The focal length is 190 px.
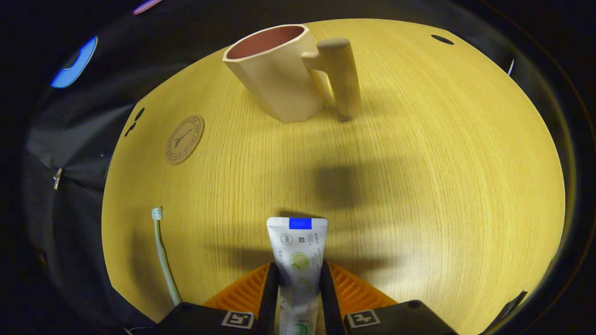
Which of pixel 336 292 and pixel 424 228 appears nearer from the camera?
pixel 336 292

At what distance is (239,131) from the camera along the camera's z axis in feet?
0.762

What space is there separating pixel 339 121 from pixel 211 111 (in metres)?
0.206

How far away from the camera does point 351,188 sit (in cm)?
16.4

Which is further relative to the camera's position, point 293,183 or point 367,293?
point 293,183

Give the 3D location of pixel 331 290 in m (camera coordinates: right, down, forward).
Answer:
(0.021, 0.082, 0.087)

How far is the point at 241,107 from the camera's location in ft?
0.816

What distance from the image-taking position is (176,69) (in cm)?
42.0

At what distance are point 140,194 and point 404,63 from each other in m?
0.527

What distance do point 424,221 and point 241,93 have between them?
0.994 ft

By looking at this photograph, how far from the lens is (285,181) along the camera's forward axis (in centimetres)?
18.6

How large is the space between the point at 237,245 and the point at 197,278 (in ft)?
0.287

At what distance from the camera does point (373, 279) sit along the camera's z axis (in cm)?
12.4

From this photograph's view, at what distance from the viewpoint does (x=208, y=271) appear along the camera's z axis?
168 mm

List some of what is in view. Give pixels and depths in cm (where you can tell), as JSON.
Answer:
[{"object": "white toothpaste tube", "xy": [297, 260]}, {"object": "pale green toothbrush", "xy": [163, 254], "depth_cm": 19.2}, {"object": "cream cup", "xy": [279, 75]}, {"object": "round cork coaster", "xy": [185, 138], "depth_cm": 26.6}, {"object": "wooden desktop", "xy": [435, 162], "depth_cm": 15.0}]

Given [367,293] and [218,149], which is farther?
[218,149]

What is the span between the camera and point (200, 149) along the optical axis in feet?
0.795

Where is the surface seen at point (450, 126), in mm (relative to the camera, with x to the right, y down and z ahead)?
(174, -60, 156)
